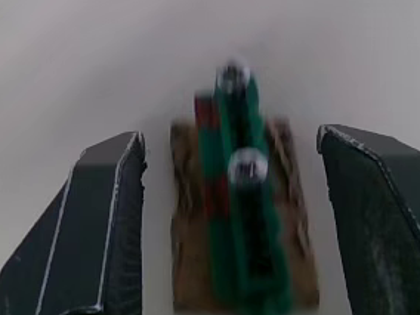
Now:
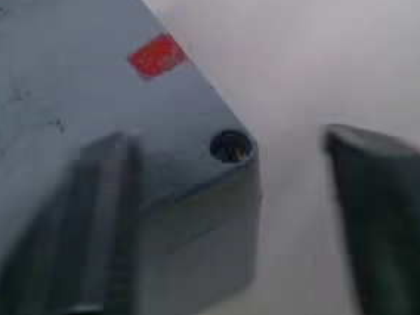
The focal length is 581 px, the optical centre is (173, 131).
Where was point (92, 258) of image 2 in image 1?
on the gripper
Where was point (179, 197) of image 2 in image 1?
moved
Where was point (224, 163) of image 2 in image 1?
moved
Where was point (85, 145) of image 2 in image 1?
moved
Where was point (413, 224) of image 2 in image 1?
on the gripper
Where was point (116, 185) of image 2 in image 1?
on the gripper
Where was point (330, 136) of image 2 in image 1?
on the gripper
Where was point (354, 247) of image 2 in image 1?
on the gripper
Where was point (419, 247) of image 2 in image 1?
on the gripper
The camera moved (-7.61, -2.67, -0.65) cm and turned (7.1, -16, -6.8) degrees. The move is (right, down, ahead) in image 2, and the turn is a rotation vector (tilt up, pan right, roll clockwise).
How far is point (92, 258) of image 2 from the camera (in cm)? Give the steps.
In image 1: it moves with the camera, so can't triangulate
Depth by eye ≈ 7.1 cm
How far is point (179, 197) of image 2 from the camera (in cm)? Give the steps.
In image 1: it moved, so can't triangulate
Depth by eye ≈ 9.8 cm
